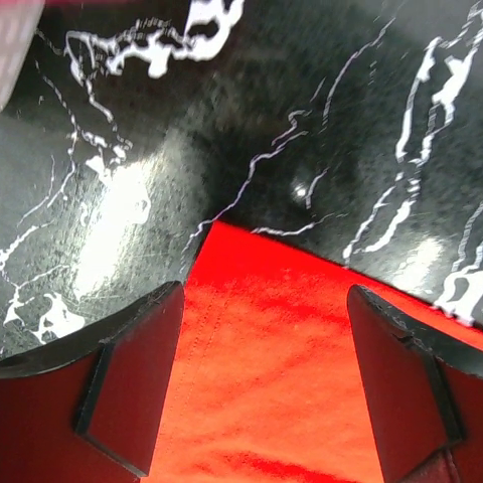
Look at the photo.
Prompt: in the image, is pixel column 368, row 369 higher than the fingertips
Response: No.

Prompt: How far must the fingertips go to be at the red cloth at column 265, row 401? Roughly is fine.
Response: 8 centimeters.

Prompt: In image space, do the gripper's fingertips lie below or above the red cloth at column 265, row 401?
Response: Above.

